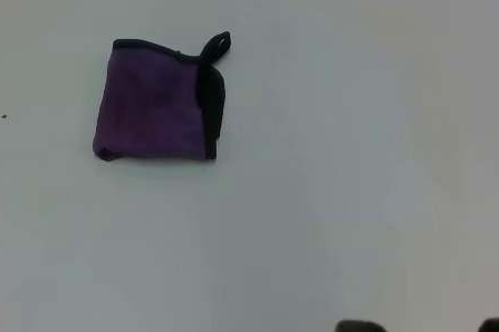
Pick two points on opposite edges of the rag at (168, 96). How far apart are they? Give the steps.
Actual size: about 10.5 cm
Endpoints: (103, 96), (224, 96)
Apparent size = 224 - 103 = 121 px
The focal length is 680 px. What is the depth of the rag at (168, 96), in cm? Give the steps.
Depth = focal length * actual size / apparent size = 680 * 10.5 / 121 = 59.0 cm
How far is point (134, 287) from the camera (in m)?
0.50
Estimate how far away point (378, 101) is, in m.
0.59
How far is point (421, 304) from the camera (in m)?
0.49
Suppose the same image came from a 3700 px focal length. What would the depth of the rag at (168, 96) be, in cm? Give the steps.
Depth = focal length * actual size / apparent size = 3700 * 10.5 / 121 = 321.1 cm
